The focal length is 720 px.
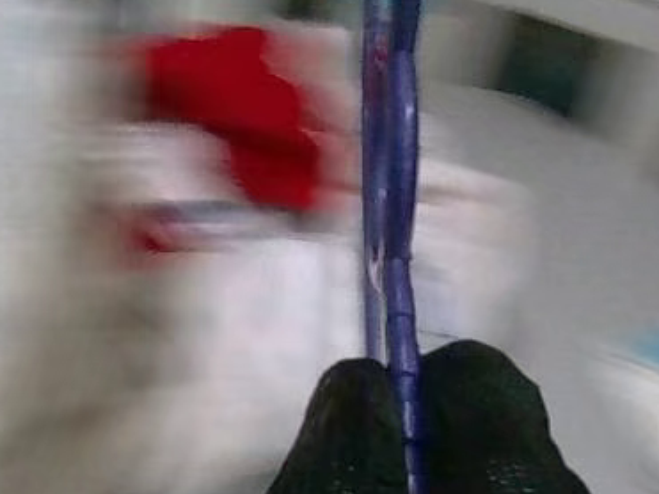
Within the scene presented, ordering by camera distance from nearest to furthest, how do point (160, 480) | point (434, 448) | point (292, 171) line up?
point (434, 448) < point (160, 480) < point (292, 171)

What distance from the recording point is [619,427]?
0.374 m

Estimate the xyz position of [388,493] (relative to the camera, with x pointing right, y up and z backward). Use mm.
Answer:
(5, -23, -64)

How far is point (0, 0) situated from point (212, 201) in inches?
5.86

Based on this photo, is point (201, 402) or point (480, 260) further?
point (480, 260)

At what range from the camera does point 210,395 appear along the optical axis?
24.2cm

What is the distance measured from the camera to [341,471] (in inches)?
2.61

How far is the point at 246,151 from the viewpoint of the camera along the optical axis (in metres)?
0.354

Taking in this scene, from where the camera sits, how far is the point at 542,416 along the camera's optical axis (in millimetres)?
77

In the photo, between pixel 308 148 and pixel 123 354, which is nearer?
pixel 123 354

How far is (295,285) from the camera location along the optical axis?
281 mm

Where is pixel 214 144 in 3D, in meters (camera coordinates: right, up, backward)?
(-0.056, 0.049, -0.358)

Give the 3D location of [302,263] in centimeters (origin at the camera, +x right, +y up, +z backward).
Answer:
(-1.1, -0.7, -28.8)

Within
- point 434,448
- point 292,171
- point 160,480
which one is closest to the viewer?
point 434,448

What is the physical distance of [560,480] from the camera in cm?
6.5

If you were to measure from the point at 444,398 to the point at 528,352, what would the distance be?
1.178ft

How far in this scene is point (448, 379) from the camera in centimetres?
8.3

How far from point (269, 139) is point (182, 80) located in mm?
57

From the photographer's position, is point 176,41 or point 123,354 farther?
point 176,41

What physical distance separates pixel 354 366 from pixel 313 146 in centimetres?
29.4

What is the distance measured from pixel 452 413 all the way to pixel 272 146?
28.8 cm

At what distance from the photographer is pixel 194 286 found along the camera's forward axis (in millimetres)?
279
